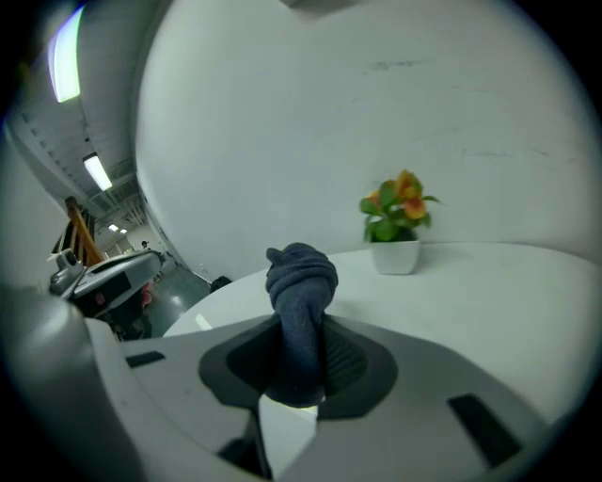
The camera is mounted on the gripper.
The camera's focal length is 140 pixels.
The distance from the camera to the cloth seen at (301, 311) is 3.6 inches.
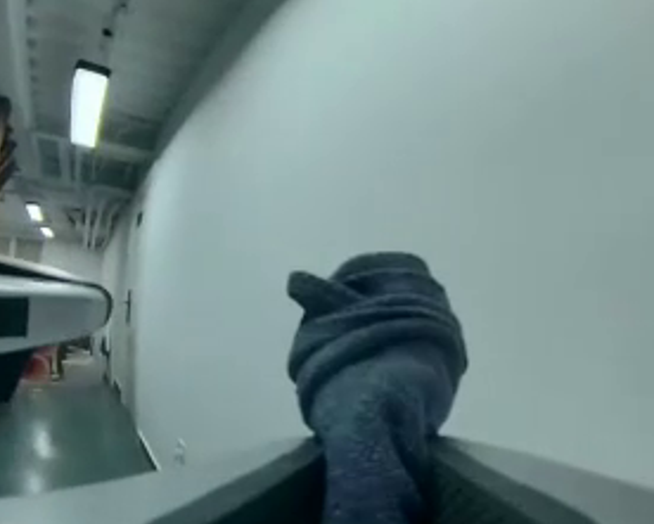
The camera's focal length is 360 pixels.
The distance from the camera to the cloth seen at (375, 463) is 3.3 inches.
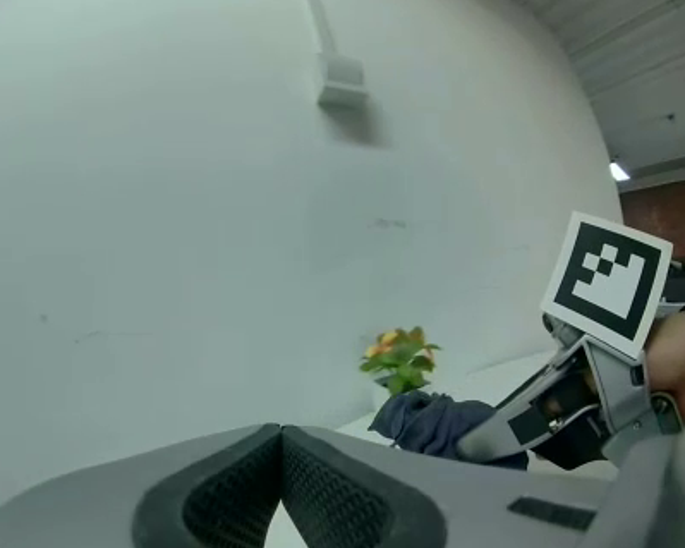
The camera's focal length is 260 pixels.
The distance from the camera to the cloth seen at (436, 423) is 7.6 inches.
